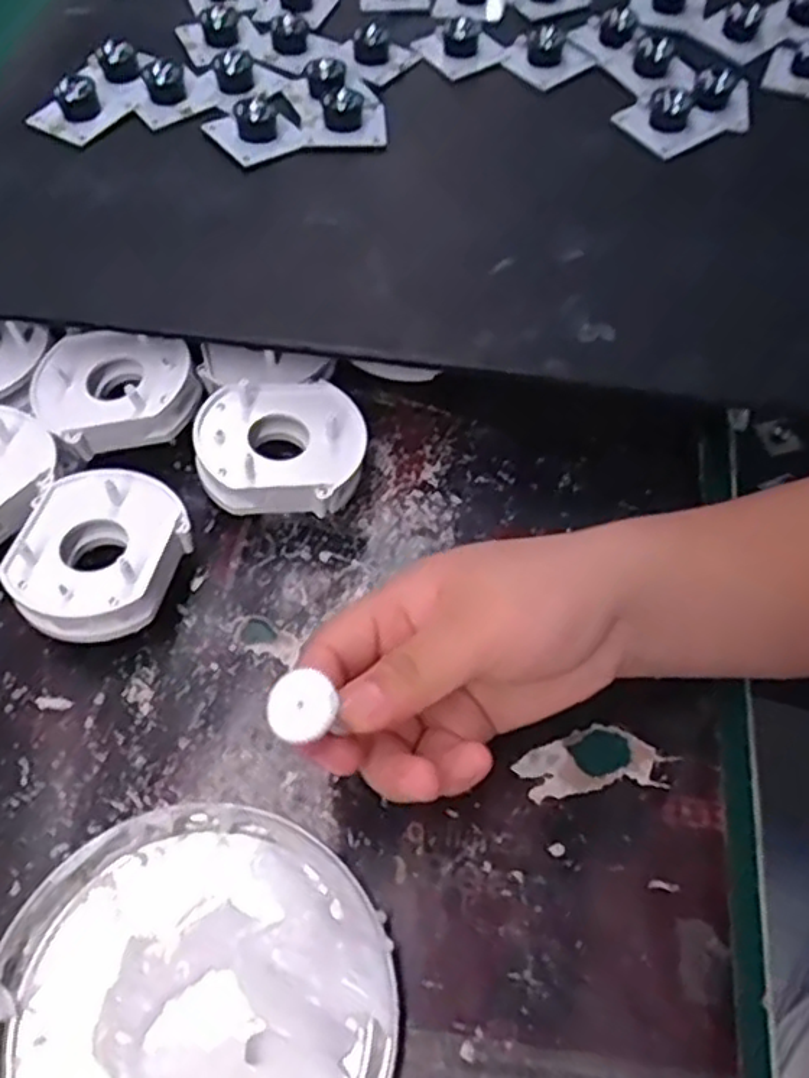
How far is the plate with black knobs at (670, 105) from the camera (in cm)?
44.9
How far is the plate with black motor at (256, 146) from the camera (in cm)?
43.2
